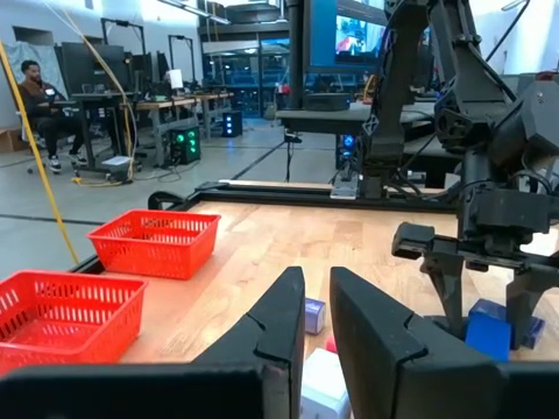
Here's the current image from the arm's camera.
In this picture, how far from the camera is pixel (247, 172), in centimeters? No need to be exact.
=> 384 cm
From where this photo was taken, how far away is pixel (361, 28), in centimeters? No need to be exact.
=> 112 cm
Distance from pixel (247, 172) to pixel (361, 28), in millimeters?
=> 2783 mm
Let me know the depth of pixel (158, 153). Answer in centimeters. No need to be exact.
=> 424 cm
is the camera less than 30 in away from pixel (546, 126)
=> Yep
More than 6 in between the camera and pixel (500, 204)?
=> Yep
